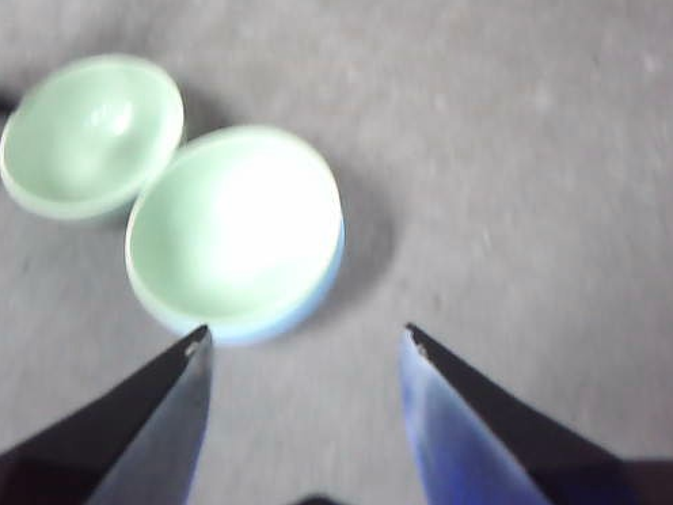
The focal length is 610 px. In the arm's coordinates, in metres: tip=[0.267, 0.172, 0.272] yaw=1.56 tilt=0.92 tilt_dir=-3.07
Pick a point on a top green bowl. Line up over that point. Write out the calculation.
Top green bowl: pixel (94, 135)
Going straight down, the gripper lands at: (349, 500)
Offset right in the image: about -0.198 m
Offset up in the image: about 0.269 m
Image right, in the arm's axes = (cos(yaw), sin(yaw)) = (cos(1.56), sin(1.56)) = (0.011, 1.000)
Image up, in the arm's axes = (-sin(yaw), cos(yaw)) = (-1.000, 0.011)
Move = offset right * image right + offset up * image up = -0.198 * (0.011, 1.000) + 0.269 * (-1.000, 0.011) = (-0.271, -0.195) m
Target = tip + move = (0.267, 0.172) + (-0.271, -0.195) = (-0.004, -0.023) m
Length of the move = sqrt((-0.271)^2 + (-0.195)^2) = 0.334 m
Lined up before the move (within 0.02 m)? 0.334 >= 0.02, so no
